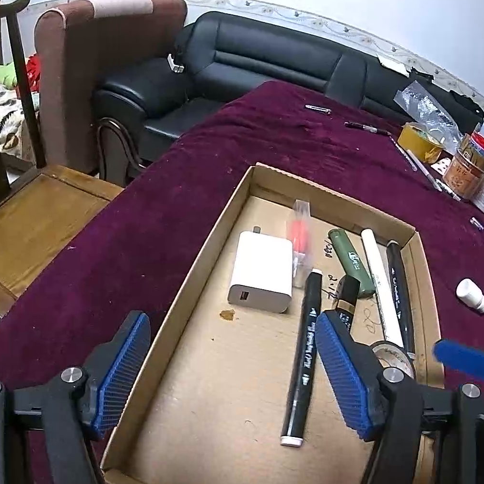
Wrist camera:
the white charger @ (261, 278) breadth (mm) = 46
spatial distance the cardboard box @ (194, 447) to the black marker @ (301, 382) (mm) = 83
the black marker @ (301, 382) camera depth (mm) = 180
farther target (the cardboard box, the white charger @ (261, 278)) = white charger
